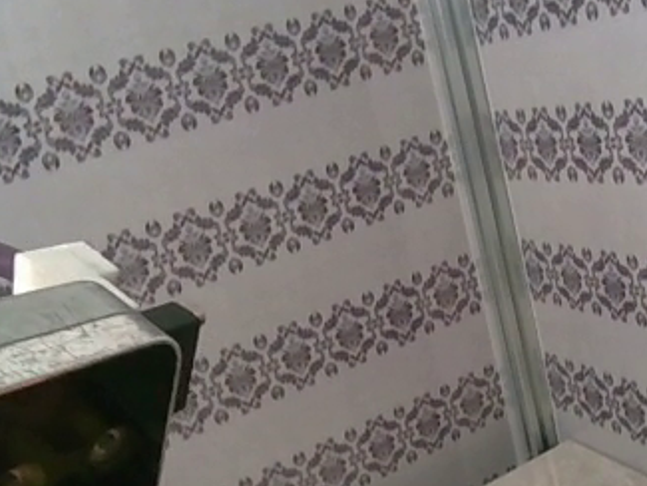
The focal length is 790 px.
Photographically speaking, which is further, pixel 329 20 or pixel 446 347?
pixel 446 347

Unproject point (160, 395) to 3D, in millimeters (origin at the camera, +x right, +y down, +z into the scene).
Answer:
(-28, 27, 137)

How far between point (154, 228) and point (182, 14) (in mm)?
184

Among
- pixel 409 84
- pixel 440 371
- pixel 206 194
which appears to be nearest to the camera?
pixel 206 194

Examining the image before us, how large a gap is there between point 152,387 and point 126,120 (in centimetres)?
59.5

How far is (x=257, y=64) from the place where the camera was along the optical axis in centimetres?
73.7

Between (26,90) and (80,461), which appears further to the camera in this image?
(26,90)

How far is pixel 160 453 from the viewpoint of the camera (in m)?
0.146

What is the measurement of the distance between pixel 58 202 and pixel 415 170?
1.119ft

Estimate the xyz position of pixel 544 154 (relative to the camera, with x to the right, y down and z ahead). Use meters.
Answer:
(0.211, -0.084, 0.745)

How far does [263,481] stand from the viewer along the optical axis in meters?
0.780

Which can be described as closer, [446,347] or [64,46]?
[64,46]

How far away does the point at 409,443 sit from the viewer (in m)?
0.841

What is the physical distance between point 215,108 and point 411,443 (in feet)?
1.328

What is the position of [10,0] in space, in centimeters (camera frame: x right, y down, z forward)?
(-24.2, -18.6, 65.8)

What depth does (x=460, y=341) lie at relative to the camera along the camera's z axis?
0.852 metres

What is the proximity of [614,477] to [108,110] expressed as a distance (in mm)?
592

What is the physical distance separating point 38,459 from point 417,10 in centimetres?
73.1

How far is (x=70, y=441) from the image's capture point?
0.412 feet

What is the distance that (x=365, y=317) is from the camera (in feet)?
2.643

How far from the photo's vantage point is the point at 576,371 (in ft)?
2.636

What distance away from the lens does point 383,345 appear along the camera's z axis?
81.7 centimetres

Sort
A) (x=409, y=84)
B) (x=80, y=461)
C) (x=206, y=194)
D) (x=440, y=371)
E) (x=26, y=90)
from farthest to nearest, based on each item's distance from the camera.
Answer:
(x=440, y=371), (x=409, y=84), (x=206, y=194), (x=26, y=90), (x=80, y=461)
